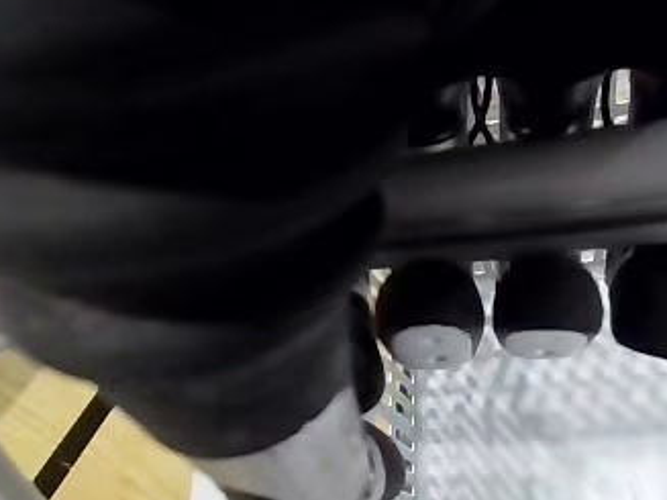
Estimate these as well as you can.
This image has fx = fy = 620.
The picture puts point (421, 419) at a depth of 0.352 m.
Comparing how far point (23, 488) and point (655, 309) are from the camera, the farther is point (23, 488).
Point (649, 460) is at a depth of 0.303 m.
